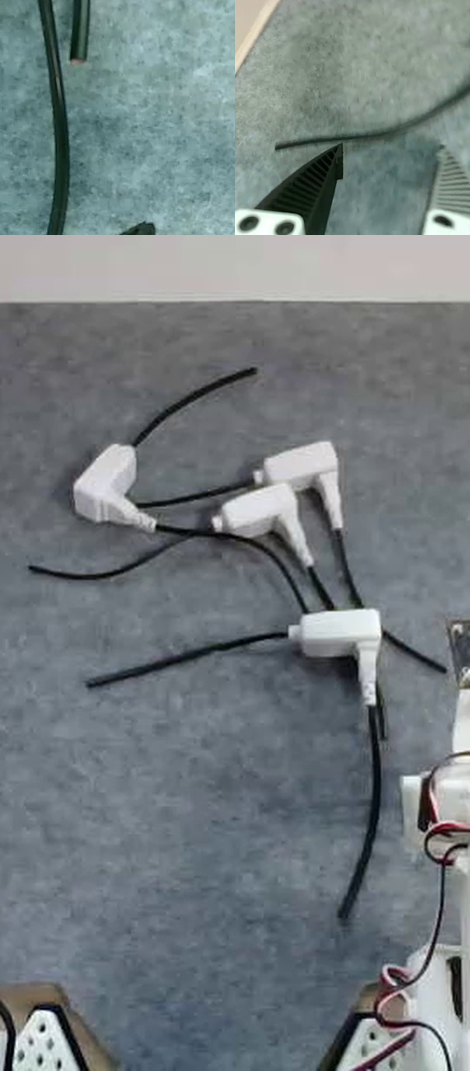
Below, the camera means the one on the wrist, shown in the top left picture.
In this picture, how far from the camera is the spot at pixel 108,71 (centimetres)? Around 13.6 cm.
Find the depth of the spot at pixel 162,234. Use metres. Around 0.137 m.
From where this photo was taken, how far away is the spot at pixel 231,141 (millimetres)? Around 133 mm.
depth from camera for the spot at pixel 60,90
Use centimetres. Around 12.7 cm.
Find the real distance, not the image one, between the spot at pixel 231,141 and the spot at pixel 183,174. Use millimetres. Around 17 mm.
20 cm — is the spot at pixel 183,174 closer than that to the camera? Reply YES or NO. YES.
